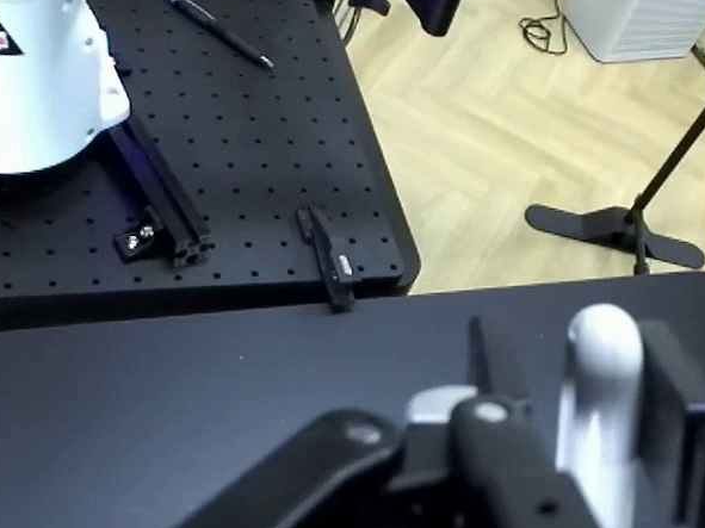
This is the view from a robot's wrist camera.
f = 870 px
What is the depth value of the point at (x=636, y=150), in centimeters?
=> ~215 cm
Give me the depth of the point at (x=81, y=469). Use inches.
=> ~23 in
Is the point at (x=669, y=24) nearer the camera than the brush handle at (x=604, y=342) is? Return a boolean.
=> false
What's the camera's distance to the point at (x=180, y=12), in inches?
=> ~35 in
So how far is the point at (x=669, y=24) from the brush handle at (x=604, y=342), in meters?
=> ~2.39 m
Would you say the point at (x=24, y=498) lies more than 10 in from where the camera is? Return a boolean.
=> true
